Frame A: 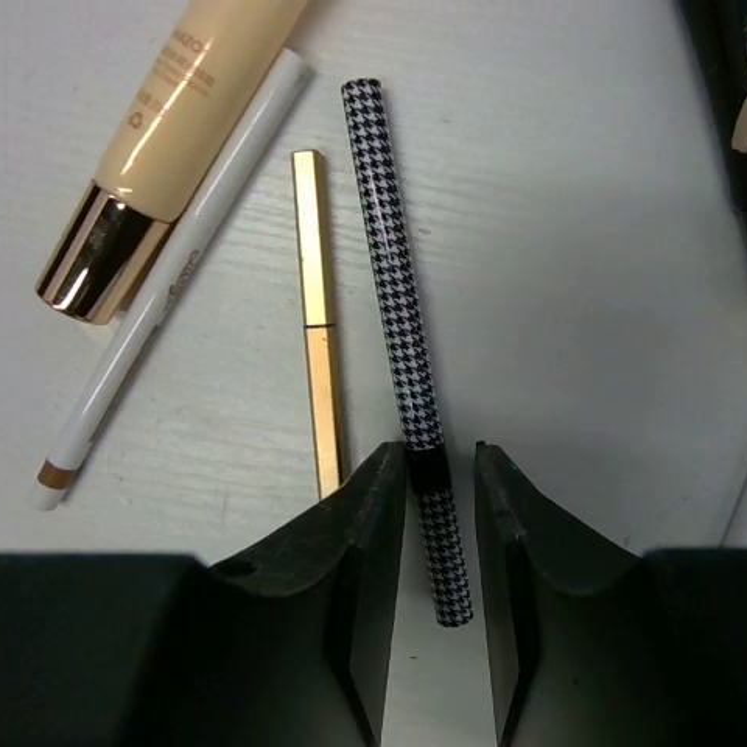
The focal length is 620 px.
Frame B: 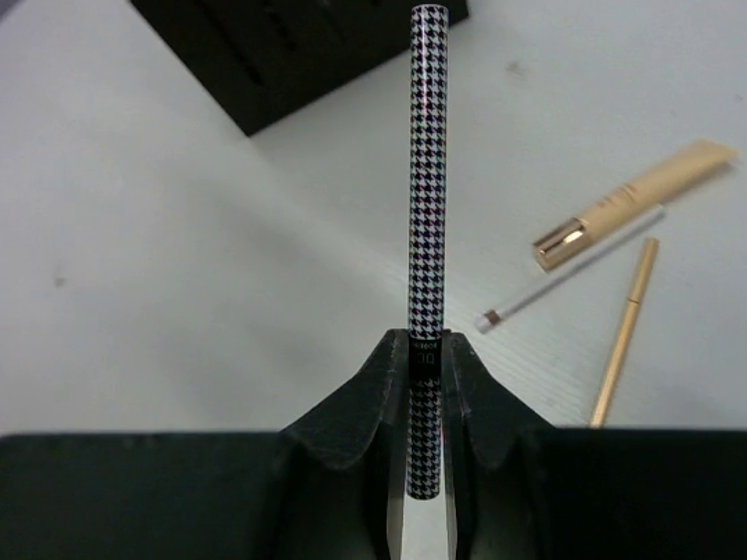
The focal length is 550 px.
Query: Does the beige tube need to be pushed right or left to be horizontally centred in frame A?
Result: right
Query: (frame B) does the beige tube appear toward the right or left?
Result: right
